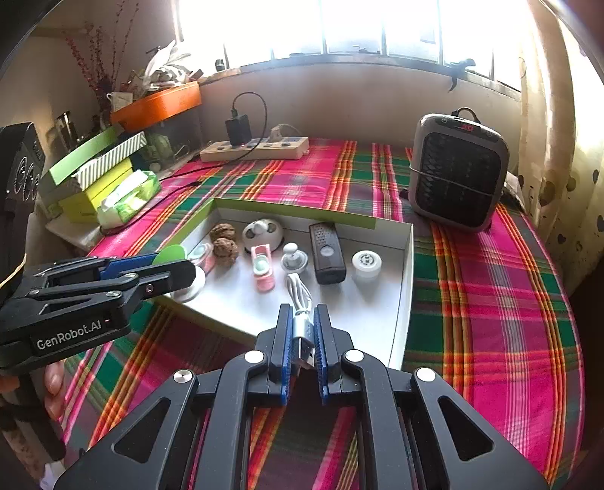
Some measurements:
From this photo, how wide is the black remote? I need it in cm.
2.6 centimetres

Say the depth of the black remote. I need it in cm.
19.6 centimetres

